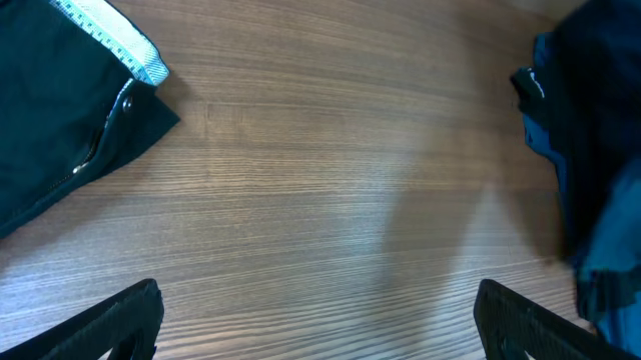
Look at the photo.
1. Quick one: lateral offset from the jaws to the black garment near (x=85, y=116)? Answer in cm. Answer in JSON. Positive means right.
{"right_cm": -16.9}
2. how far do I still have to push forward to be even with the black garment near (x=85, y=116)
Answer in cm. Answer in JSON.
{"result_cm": 15.7}
